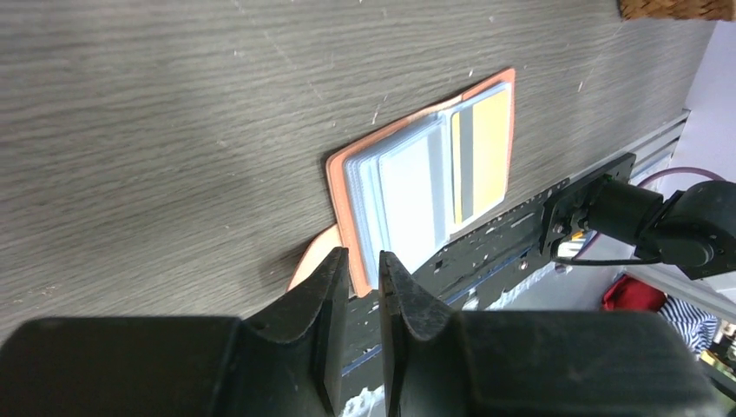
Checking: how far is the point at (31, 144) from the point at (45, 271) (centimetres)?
Close to 4.7 centimetres.
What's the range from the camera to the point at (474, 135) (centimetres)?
I'd estimate 24.5 centimetres.
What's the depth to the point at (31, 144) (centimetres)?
I'd say 11.9 centimetres.
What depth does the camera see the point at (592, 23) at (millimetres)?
Around 301 millimetres.
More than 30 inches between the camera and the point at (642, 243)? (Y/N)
N
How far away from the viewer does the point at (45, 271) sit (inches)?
Approximately 5.3 inches.
